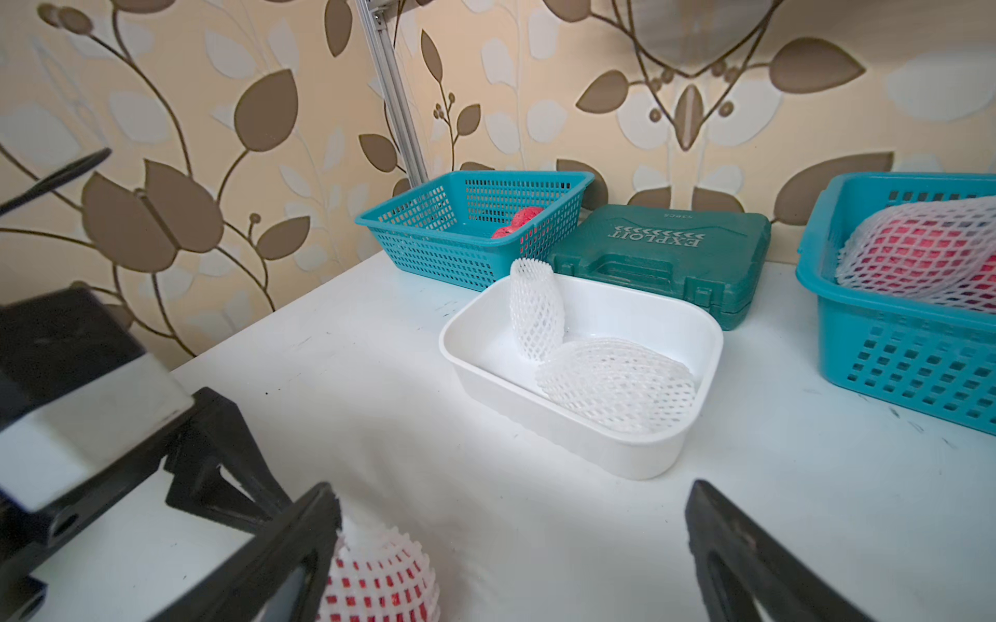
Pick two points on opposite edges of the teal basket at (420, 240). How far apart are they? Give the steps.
Real size ~ 33.3 cm
Edges: (369, 228), (569, 232)
Size in pixels = sqrt((569 - 369)**2 + (232 - 228)**2) = 200 px
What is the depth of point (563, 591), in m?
0.225
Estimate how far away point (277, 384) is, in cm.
45.3
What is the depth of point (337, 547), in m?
0.175
